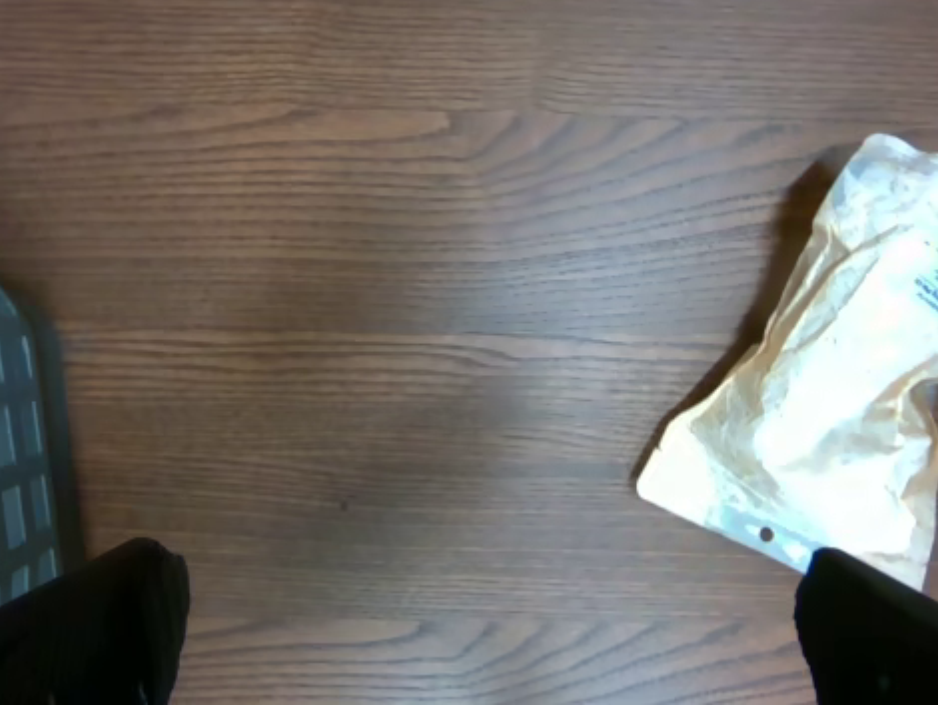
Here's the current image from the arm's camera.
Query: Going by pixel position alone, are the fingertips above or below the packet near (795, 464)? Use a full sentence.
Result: The fingertips appear below the packet near (795, 464) in the picture.
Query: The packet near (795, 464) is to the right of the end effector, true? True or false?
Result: True.
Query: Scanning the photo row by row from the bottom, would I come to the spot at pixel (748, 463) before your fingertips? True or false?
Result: False.
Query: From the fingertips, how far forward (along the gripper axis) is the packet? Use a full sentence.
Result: Looking down the gripper's axis, the fingertips are behind the packet by 20.1 cm.
